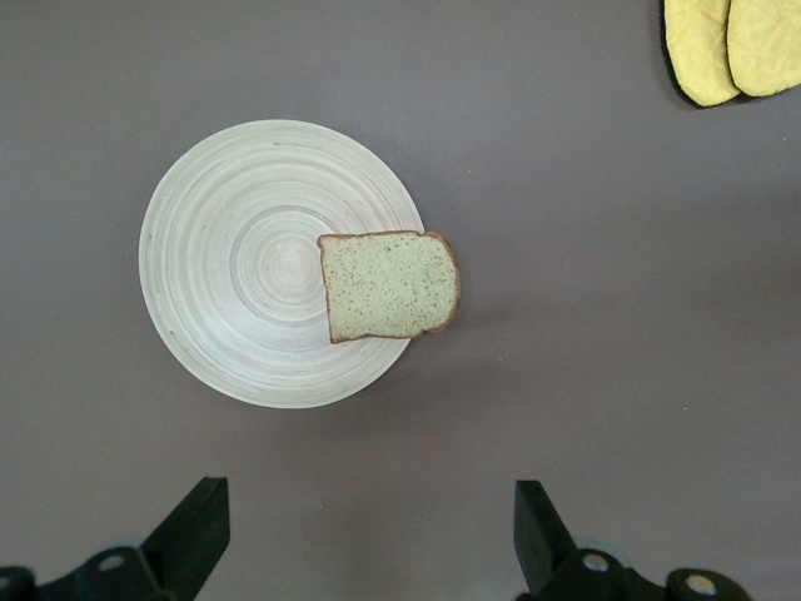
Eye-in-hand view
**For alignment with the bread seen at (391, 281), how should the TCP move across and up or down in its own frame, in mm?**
left 4 mm, up 58 mm

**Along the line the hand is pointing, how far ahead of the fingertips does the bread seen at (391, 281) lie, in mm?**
336 mm

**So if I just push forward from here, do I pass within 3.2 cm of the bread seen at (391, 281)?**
no

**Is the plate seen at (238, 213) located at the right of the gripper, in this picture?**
no

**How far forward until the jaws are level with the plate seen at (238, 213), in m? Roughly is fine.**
0.36 m

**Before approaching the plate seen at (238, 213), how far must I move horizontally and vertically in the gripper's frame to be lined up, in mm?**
left 166 mm, up 129 mm

